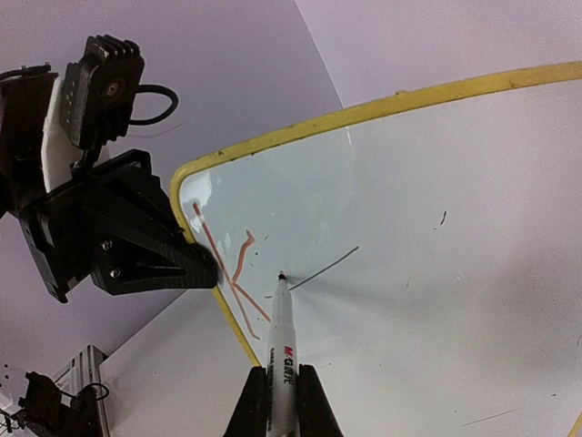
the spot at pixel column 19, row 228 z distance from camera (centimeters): 41
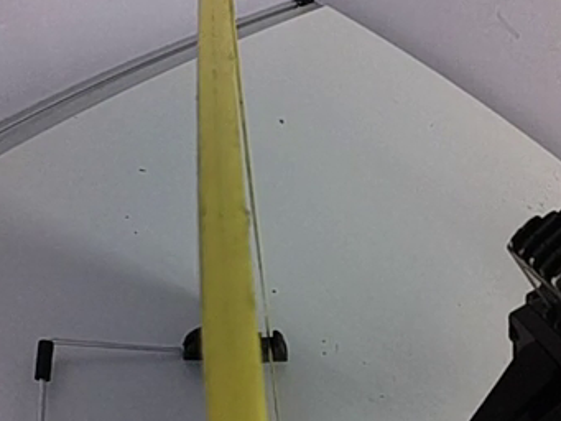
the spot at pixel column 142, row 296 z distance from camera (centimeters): 41
